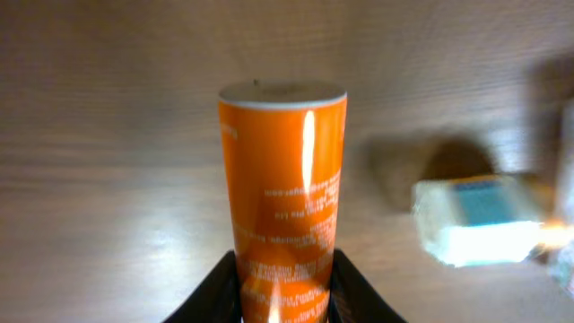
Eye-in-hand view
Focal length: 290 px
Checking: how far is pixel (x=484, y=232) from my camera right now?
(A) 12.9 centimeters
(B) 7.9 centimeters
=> (A) 12.9 centimeters
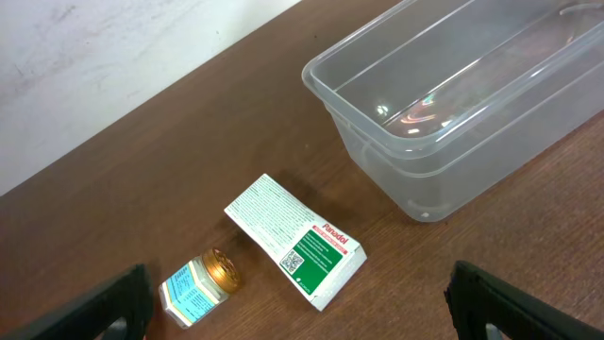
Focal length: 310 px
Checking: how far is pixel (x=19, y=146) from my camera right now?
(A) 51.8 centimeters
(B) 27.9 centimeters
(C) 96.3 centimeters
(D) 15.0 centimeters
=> (A) 51.8 centimeters
